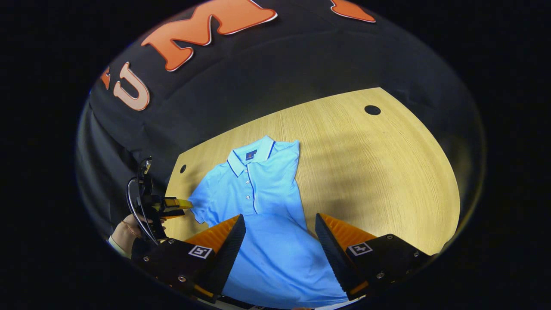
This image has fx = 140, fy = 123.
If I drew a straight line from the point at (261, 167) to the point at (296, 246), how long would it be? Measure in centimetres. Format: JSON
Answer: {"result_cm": 23.7}
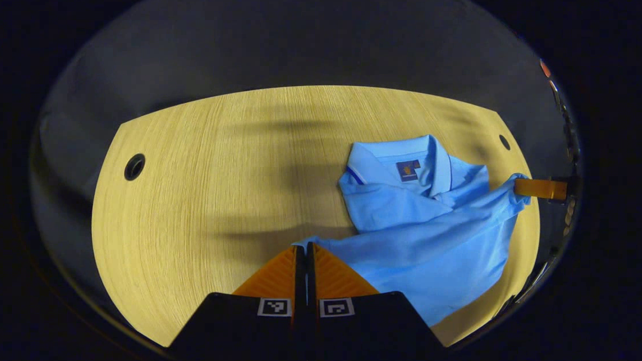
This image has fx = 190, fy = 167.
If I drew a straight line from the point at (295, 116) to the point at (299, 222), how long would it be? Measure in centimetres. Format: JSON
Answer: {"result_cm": 18.4}
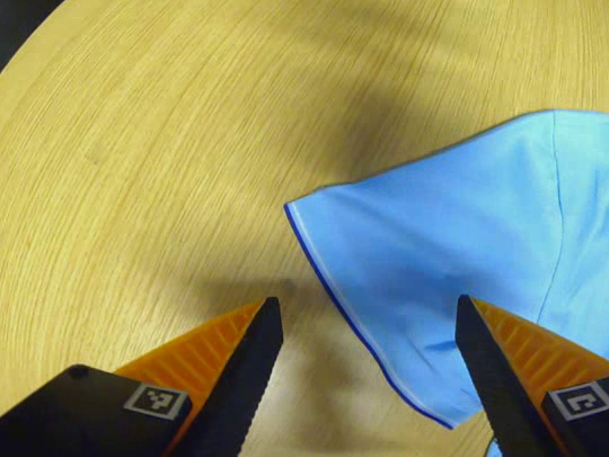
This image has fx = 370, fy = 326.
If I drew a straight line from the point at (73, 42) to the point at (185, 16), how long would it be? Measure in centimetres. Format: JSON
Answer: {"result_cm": 10.3}
